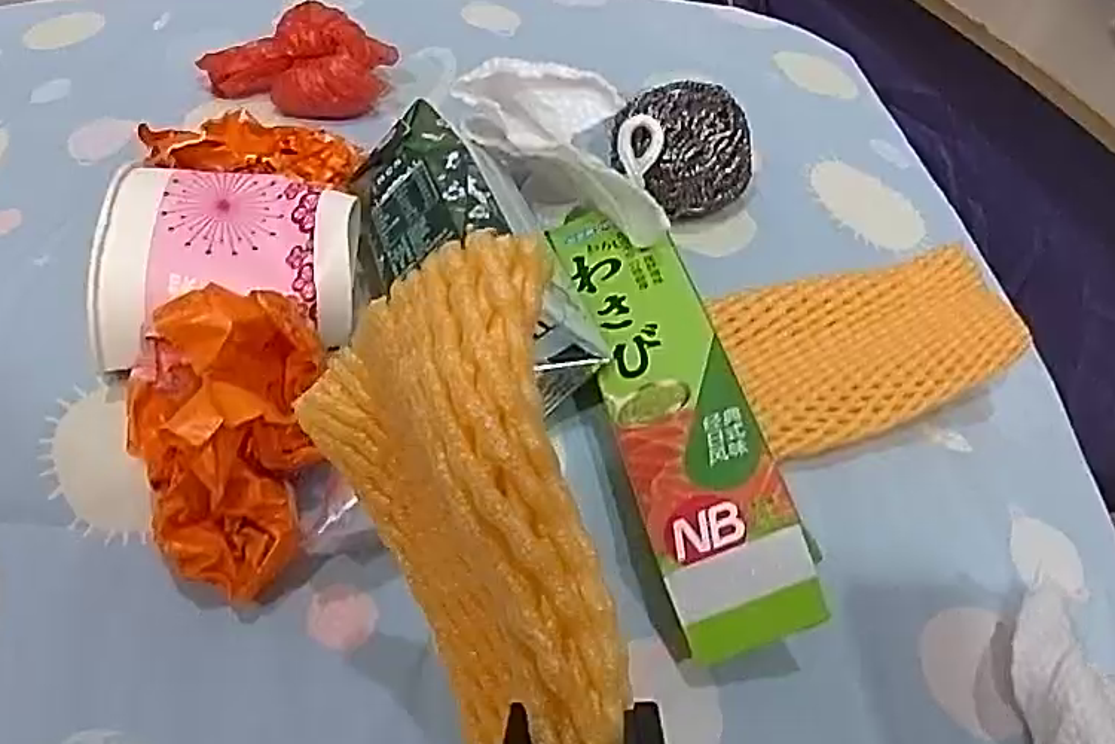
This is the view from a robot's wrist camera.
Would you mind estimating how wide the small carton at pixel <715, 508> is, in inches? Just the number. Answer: 1.5
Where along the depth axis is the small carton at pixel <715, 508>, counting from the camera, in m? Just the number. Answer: 0.241
